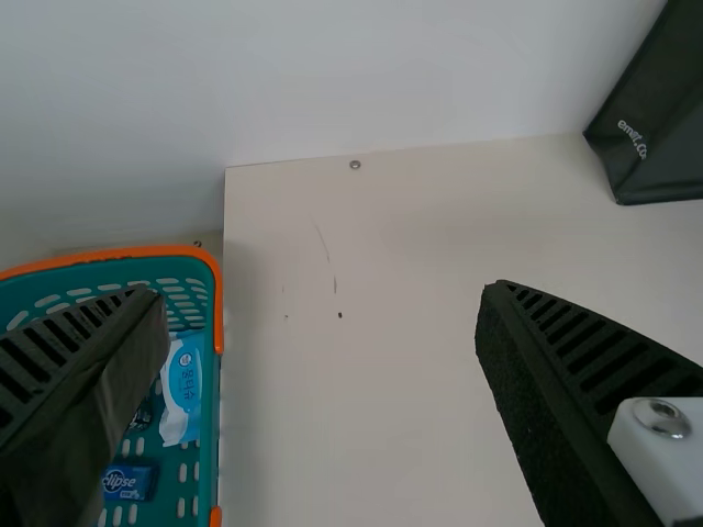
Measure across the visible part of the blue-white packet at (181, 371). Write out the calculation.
Real span ≈ 13.4 cm
Edges: (178, 443), (183, 332)
Apparent span = √((183 − 178)² + (443 − 332)²) = 111 px
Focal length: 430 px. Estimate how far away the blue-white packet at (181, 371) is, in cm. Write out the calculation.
Depth = focal length × real span / apparent span = 430 × 13.4 / 111 = 51.9 cm
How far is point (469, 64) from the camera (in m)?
0.47
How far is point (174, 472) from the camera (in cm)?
51.8
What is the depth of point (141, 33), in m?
0.39
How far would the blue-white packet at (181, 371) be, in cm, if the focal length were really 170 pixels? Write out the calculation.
Depth = focal length × real span / apparent span = 170 × 13.4 / 111 = 20.5 cm
